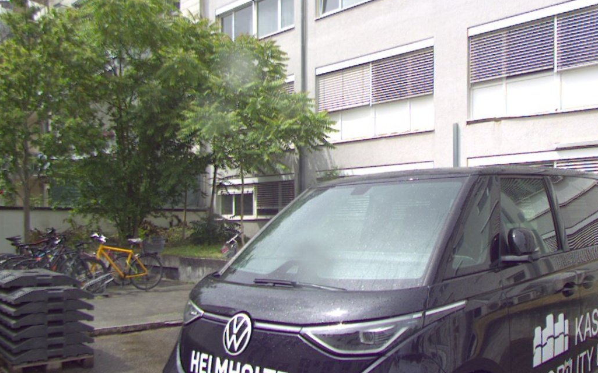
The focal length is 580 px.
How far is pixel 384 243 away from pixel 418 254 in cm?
36

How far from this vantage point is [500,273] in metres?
3.05

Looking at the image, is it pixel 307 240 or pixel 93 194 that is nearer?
pixel 307 240

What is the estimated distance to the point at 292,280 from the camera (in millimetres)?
3182

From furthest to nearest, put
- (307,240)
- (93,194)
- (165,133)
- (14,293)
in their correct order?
(93,194) > (165,133) > (14,293) > (307,240)

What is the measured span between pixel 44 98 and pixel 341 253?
11.1 metres

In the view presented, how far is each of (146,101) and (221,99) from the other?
1.82 metres

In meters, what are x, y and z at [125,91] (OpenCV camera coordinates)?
(-4.36, -2.31, 14.97)

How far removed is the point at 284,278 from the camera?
3255mm

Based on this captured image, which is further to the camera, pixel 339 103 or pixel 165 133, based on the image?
pixel 339 103

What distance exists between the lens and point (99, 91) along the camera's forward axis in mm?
14338

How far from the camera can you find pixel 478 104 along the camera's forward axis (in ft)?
46.4

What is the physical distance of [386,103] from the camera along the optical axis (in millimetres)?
16156

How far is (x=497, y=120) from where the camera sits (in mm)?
13568

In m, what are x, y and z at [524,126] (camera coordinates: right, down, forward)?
(5.12, -1.31, 13.06)

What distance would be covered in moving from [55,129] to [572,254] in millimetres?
11778

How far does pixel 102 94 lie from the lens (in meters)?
14.6

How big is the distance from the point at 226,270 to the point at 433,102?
39.9 feet

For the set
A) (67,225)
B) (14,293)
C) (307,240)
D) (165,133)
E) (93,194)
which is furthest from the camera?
(67,225)

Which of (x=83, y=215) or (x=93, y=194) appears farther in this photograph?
(x=83, y=215)

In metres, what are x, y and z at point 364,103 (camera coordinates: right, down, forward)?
(1.89, -2.27, 16.60)

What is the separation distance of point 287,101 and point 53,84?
6179 mm

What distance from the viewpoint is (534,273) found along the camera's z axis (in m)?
3.31
